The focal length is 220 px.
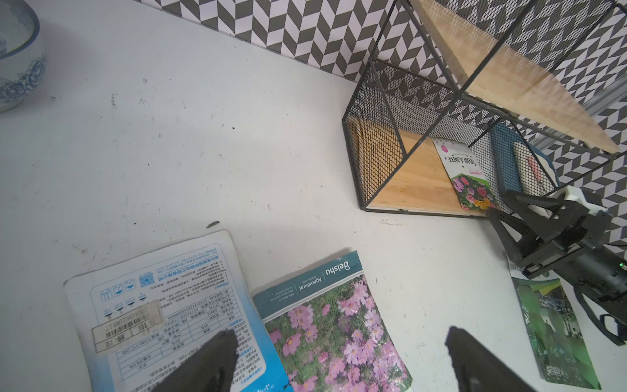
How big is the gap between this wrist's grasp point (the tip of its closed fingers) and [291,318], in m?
0.109

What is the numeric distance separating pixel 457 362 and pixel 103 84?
0.364 meters

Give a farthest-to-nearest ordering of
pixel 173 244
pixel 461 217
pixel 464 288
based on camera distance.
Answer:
pixel 461 217 > pixel 464 288 > pixel 173 244

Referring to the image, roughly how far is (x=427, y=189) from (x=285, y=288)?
262 millimetres

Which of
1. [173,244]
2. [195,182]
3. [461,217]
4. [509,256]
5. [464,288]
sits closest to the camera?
[173,244]

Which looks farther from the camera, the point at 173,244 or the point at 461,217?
the point at 461,217

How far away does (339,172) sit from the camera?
303 millimetres

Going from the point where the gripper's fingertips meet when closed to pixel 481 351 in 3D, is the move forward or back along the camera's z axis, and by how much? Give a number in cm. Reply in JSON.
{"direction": "back", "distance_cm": 2.1}

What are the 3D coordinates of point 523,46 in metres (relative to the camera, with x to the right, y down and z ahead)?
(0.385, -0.300, 0.435)

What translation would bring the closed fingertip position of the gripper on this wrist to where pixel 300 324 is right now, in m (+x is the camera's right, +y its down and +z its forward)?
(-0.024, 0.045, 0.096)

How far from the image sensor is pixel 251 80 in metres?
0.320

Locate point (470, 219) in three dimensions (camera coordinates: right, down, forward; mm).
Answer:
(241, 19, 377)

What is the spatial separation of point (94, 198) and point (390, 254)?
0.292 m

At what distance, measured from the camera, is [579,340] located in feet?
1.112

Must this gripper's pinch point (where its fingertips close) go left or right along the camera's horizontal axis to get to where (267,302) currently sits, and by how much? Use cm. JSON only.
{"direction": "left", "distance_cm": 5.3}

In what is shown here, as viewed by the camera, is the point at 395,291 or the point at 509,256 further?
the point at 509,256

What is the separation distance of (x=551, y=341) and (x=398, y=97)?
0.472 metres

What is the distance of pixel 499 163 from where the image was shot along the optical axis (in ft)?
1.654

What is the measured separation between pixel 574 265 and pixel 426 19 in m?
0.318

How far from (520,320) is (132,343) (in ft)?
1.450

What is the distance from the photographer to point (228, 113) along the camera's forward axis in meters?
0.277

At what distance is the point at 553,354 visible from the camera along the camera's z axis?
0.997 feet

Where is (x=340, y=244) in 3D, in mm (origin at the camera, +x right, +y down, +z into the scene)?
(14, 40, 252)

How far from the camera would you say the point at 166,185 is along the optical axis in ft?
0.680

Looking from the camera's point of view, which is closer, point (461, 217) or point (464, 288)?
point (464, 288)

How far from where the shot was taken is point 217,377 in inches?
3.09

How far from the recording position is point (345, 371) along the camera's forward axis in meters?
0.187
